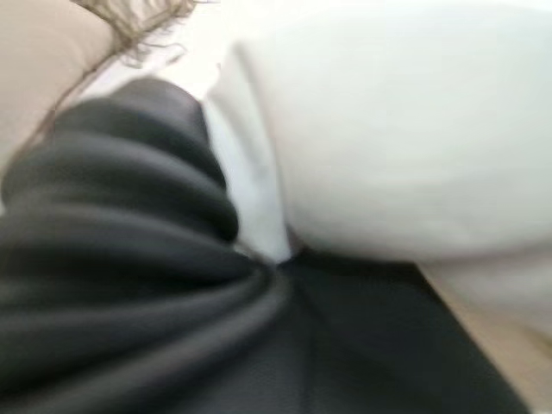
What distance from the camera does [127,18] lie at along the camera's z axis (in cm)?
55.4

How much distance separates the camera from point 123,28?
0.548 meters

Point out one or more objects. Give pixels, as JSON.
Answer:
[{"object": "white duvet", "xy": [405, 129]}, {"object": "dark cover", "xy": [130, 260]}]

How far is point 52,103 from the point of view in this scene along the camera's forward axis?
47.3 centimetres
